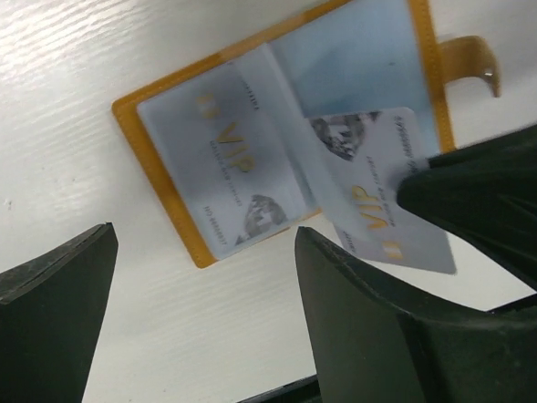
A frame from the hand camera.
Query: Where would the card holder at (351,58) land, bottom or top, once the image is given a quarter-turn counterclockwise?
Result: top
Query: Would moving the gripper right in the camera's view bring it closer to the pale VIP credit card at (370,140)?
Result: yes
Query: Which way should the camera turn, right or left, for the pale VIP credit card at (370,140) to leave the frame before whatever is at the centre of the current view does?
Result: left
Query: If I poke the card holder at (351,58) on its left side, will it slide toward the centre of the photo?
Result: no
